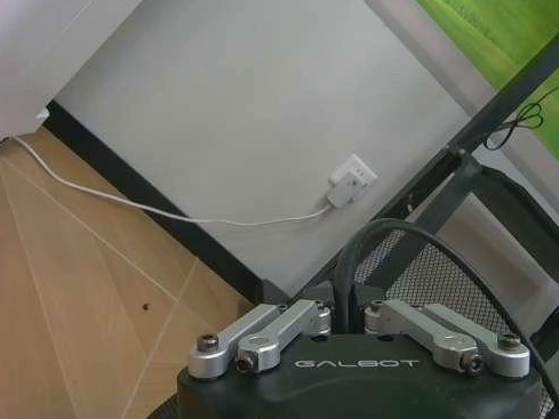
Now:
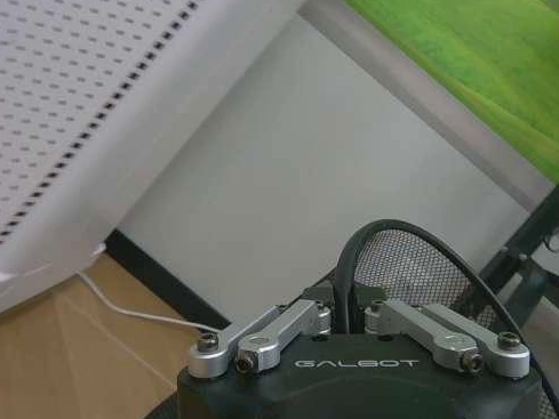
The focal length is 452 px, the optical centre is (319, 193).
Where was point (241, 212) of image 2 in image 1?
[194, 99]
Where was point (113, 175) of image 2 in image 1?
[59, 13]
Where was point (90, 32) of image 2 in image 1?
out of view
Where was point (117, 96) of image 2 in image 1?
out of view
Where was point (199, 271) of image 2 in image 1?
[149, 155]
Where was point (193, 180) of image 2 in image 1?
[145, 62]
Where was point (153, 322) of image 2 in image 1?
[101, 199]
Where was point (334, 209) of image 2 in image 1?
[287, 102]
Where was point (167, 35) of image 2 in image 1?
out of view
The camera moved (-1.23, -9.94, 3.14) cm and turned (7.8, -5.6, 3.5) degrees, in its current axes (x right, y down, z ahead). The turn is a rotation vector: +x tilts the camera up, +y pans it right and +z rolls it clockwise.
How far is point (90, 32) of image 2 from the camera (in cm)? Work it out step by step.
Match in image 1: out of view, so can't triangulate
Depth: about 46.4 cm
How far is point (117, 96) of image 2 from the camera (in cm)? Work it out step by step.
Match in image 1: out of view, so can't triangulate
Depth: about 47.7 cm
